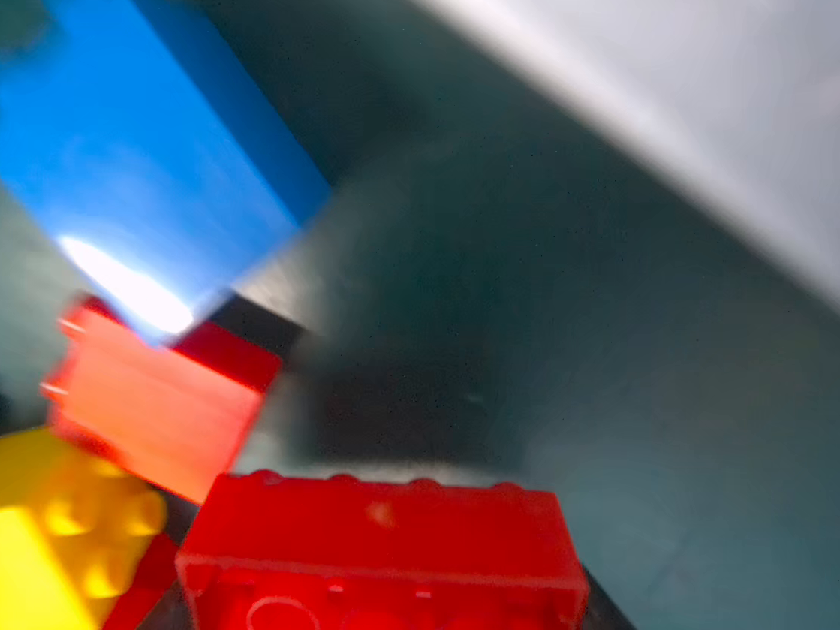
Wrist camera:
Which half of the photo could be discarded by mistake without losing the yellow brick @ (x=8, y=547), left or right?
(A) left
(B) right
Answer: B
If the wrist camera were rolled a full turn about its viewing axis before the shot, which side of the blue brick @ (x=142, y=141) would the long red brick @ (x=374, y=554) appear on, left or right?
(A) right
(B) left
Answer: A
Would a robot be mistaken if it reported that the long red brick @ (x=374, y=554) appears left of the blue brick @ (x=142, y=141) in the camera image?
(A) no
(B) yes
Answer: B
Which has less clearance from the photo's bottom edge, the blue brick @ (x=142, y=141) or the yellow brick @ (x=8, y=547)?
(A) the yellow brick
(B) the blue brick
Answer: A
